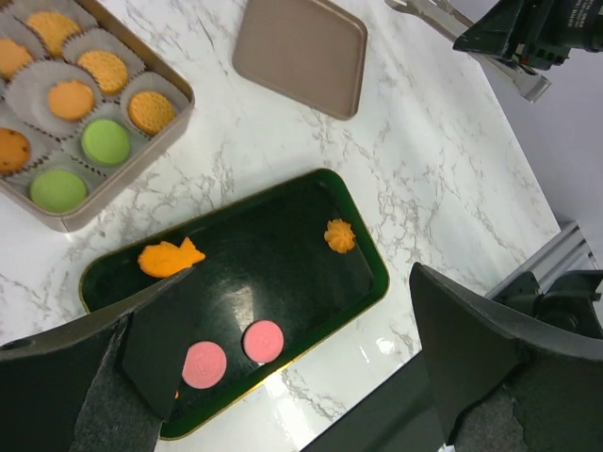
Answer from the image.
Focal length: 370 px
How far should the jaws open to grab the pink cookie at 262,339?
A. 7.3 cm B. 4.4 cm
Answer:
B
distance from camera to the dark green tray at 270,267?
A. 86.6 cm B. 176.6 cm C. 42.4 cm D. 20.8 cm
Answer:
C
How far is the green cookie at 105,140 away from the pink cookie at 262,339?
A. 25.6 cm B. 47.4 cm
Answer:
A
Depth reading at the pink cookie at 262,339?
A. 68.3 cm B. 13.3 cm C. 22.9 cm D. 39.5 cm
Answer:
D
